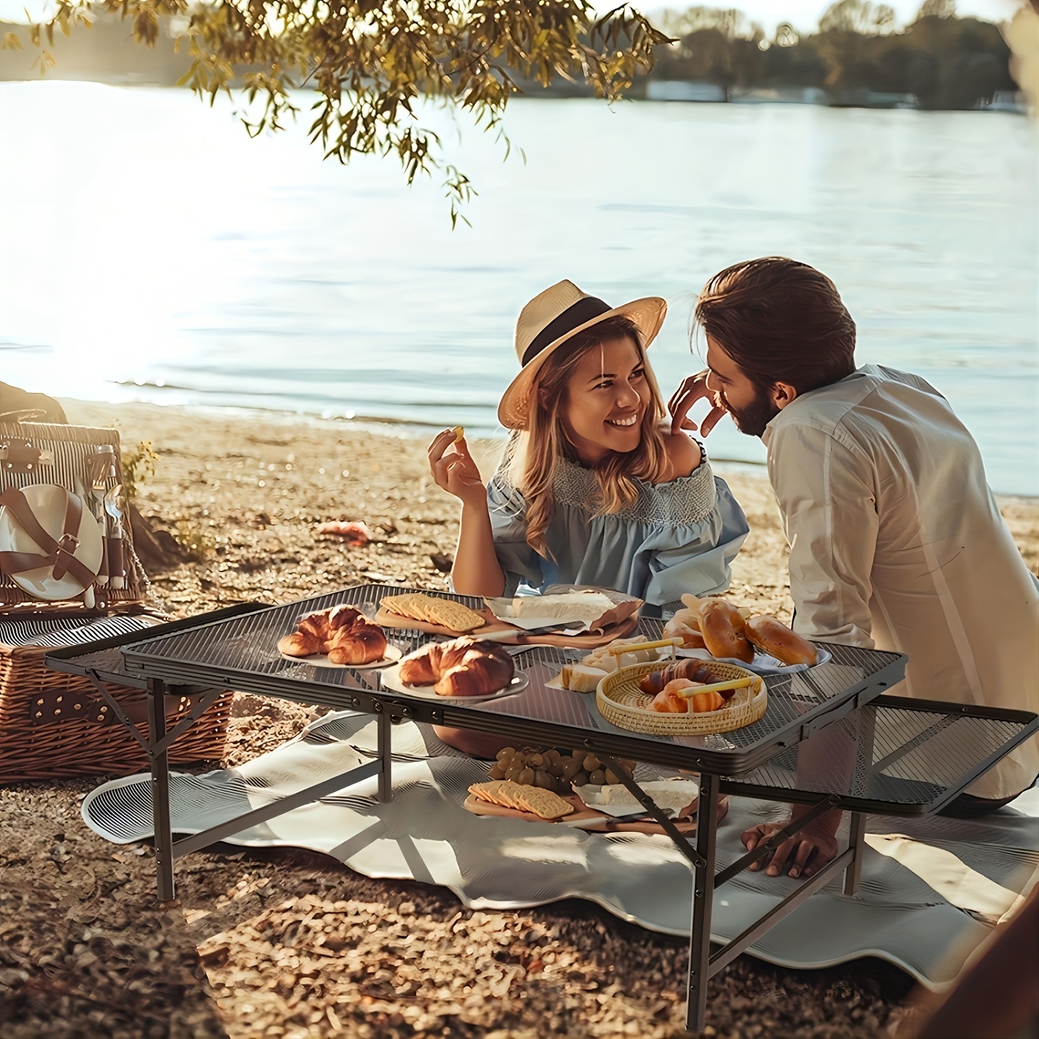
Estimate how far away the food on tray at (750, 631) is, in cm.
219.5
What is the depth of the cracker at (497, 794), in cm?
284.6
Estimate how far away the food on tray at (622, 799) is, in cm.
284.8
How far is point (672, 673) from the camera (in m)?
2.004
